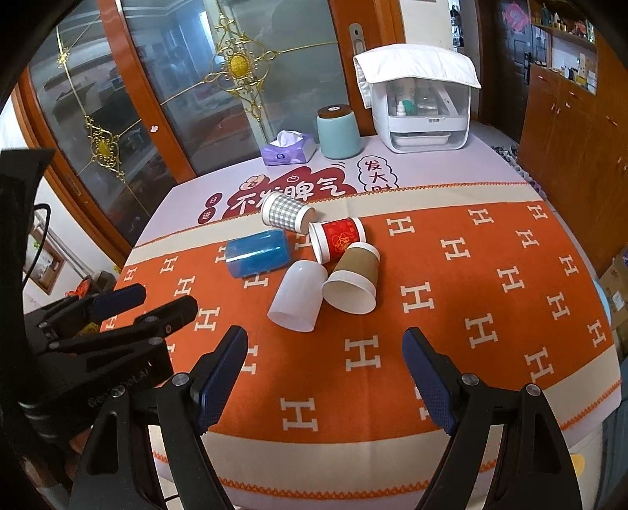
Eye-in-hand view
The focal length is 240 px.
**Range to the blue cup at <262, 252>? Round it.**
39 cm

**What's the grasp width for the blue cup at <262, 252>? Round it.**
7 cm

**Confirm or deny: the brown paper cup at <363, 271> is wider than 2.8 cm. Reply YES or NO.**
YES

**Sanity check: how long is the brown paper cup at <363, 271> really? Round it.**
10 cm

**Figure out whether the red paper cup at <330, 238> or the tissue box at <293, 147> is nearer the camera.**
The red paper cup

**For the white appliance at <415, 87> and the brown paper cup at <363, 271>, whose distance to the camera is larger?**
The white appliance

